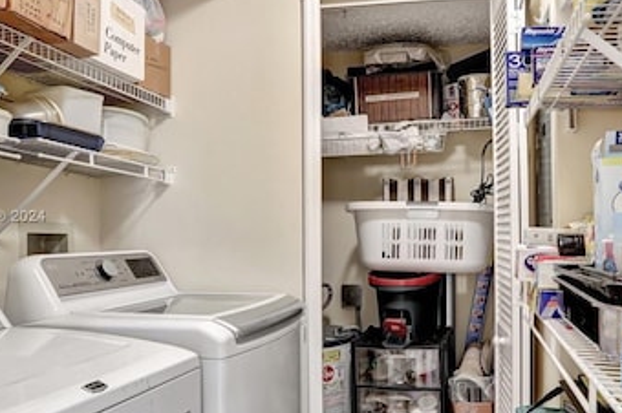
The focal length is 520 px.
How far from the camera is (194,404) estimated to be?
1397 millimetres

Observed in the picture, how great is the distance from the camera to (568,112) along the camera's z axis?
1365 millimetres

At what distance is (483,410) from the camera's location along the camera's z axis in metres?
2.16

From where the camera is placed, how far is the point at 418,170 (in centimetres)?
276

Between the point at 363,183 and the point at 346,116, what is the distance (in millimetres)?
475

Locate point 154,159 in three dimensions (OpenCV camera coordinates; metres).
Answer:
(-0.63, -0.19, 2.30)

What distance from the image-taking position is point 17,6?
1.53 m

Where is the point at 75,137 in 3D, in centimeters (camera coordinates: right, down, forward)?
(-71, -21, 177)

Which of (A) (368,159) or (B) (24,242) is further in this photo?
(A) (368,159)

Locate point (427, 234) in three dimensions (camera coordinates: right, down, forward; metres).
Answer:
(0.53, 0.13, 2.25)

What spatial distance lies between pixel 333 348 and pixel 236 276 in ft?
1.78

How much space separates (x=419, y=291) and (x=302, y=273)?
600 millimetres

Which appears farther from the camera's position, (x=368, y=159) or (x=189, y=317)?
(x=368, y=159)

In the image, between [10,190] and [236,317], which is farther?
[10,190]

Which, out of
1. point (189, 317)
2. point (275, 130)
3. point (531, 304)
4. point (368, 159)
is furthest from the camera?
point (368, 159)

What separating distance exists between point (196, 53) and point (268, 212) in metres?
0.77

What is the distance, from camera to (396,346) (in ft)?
7.69

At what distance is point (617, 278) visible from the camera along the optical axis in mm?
746

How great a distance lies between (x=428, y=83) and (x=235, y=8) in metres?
0.94

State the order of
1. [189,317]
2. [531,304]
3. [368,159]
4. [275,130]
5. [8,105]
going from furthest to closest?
[368,159] → [275,130] → [8,105] → [189,317] → [531,304]

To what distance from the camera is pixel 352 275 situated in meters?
2.85

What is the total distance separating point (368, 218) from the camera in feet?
7.65

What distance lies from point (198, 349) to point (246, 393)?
0.21 m
